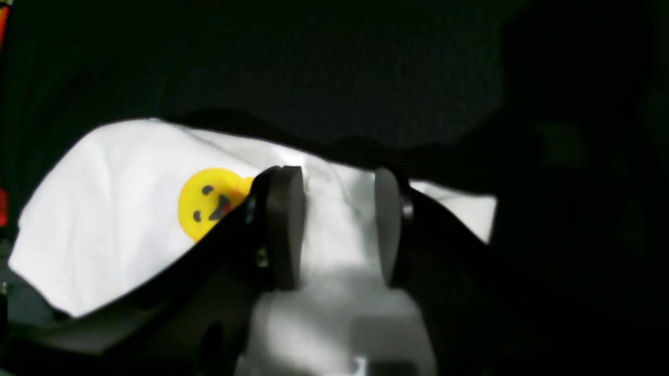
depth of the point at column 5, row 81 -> 11.8 inches.
